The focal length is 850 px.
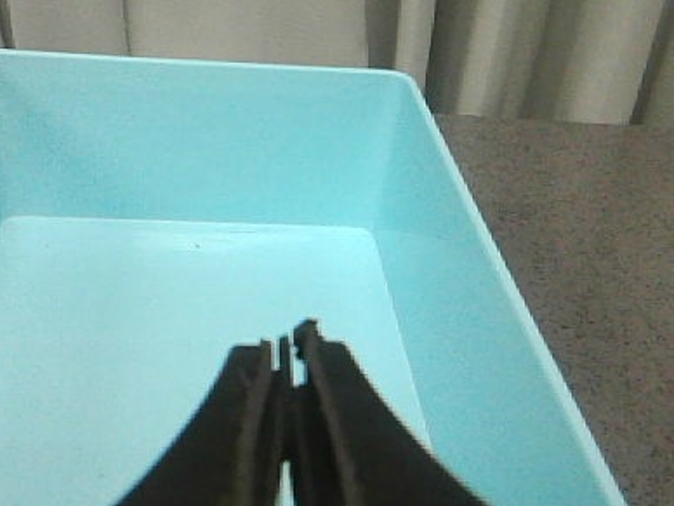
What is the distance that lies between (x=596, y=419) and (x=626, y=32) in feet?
1.219

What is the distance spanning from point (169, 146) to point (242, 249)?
72 millimetres

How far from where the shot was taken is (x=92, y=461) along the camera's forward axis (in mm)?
349

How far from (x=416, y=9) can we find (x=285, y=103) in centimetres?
20.8

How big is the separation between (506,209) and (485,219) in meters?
0.022

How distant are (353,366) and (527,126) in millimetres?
598

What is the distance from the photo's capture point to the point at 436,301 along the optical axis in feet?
1.247

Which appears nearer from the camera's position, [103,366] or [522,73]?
[103,366]

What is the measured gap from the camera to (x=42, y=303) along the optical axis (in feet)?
1.404

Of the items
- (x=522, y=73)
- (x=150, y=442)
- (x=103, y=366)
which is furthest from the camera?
(x=522, y=73)

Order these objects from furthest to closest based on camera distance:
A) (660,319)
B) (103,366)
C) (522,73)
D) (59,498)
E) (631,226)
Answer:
(522,73), (631,226), (660,319), (103,366), (59,498)

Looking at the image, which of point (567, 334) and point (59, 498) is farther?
point (567, 334)

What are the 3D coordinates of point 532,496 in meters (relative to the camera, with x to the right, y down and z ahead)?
(0.059, 0.074, 0.270)

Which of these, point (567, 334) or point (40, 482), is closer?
point (40, 482)

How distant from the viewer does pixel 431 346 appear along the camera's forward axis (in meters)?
0.384

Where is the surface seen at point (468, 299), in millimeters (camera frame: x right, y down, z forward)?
(51, 18, 340)

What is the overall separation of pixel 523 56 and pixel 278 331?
0.381 metres

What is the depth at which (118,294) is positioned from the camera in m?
0.440

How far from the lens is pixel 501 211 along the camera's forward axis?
22.23 inches

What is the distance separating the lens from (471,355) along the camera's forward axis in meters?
0.333

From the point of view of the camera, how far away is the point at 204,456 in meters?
0.087

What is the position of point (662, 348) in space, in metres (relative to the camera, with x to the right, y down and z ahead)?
(0.168, 0.049, 0.458)

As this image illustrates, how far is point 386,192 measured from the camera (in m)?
0.488
